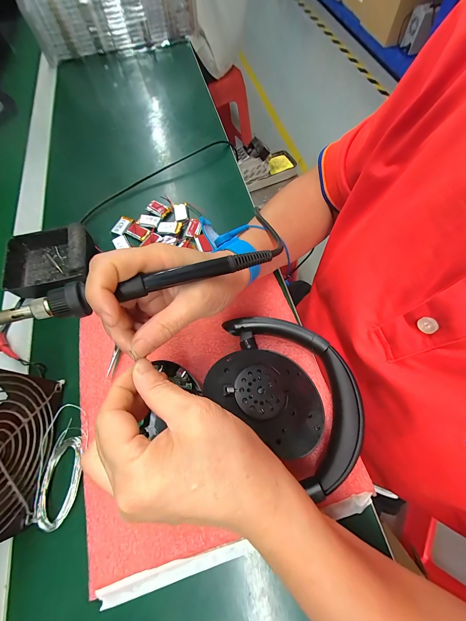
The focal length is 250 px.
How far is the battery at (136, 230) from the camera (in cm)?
33.5
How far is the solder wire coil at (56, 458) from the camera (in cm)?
22.1
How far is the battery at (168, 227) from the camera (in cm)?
33.4
